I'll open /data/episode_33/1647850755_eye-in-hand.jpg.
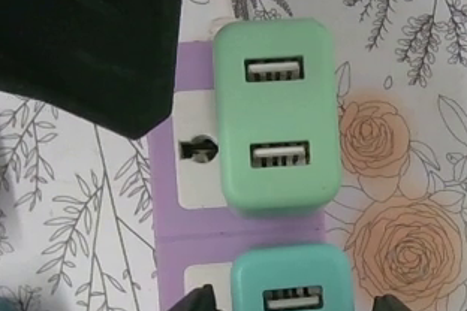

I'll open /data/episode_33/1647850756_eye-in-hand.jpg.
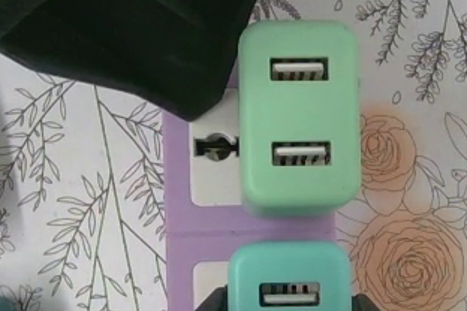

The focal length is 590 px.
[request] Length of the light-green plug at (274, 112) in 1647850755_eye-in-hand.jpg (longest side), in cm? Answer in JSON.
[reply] {"result_cm": 4.0}
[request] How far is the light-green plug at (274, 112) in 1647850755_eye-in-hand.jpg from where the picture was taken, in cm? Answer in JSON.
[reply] {"result_cm": 12.3}
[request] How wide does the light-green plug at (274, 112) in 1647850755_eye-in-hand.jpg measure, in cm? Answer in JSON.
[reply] {"result_cm": 2.5}
